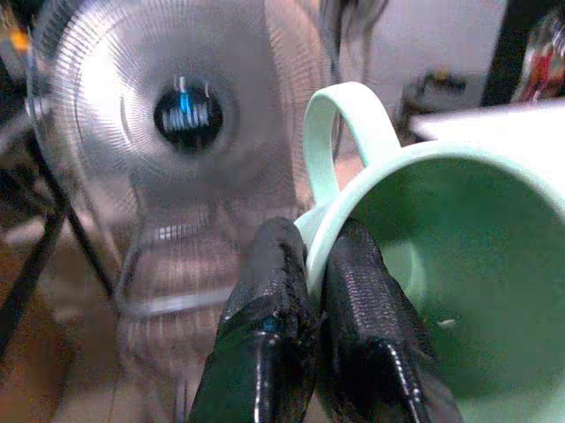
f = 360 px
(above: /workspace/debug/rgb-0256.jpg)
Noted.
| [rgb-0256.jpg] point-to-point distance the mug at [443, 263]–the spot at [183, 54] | 45.3cm |
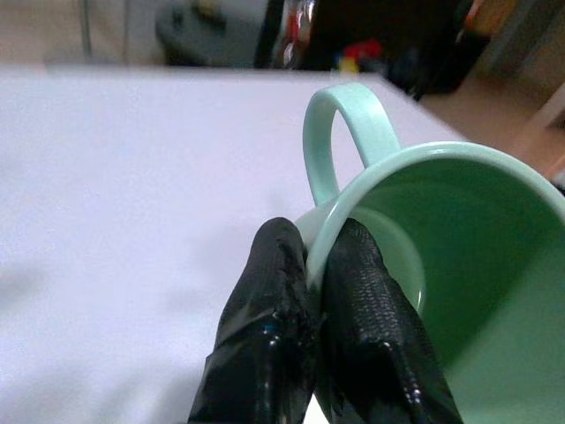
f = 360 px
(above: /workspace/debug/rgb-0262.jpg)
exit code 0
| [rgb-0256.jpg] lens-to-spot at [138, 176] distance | 53.6cm |
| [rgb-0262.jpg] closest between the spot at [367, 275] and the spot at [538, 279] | the spot at [367, 275] |
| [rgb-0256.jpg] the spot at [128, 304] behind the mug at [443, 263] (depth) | 43.8cm |
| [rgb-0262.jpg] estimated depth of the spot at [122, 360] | 21.1cm |
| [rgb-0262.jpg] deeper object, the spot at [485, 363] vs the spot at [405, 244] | the spot at [405, 244] |
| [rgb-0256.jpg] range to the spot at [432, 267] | 12.9cm |
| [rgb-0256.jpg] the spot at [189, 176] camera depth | 54.3cm |
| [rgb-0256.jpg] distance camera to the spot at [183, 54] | 47.2cm |
